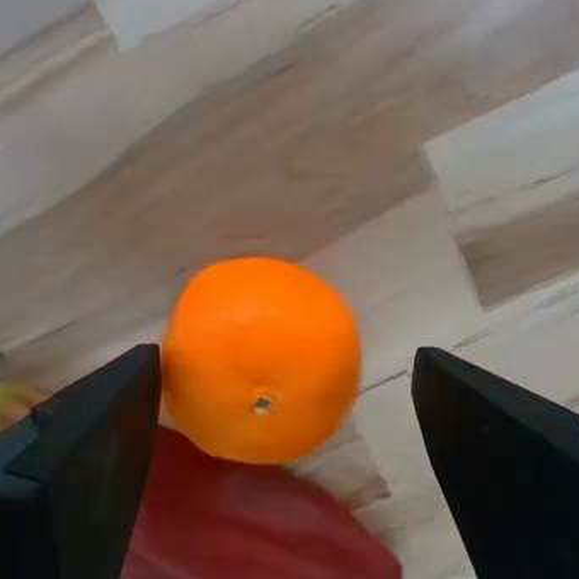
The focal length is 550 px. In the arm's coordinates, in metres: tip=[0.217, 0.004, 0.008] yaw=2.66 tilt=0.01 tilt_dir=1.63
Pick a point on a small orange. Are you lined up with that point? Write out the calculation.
Small orange: pixel (261, 348)
Where the gripper would land: (298, 373)
Offset right in the picture ≈ -0.007 m
Offset up in the picture ≈ 0.007 m
Picture right, in the arm's axes = (cos(yaw), sin(yaw)) = (cos(2.66), sin(2.66)) = (-0.886, 0.463)
Picture up, in the arm's axes = (-sin(yaw), cos(yaw)) = (-0.463, -0.886)
Move = offset right · picture right + offset up · picture up = -0.007 · (-0.886, 0.463) + 0.007 · (-0.463, -0.886) = (0.003, -0.009) m
New position = tip + move = (0.217, 0.004) + (0.003, -0.009) = (0.220, -0.005) m
Length of the move = √(0.003² + (-0.009)²) = 0.009 m
Lined up (within 0.02 m)? 0.009 < 0.02, so yes
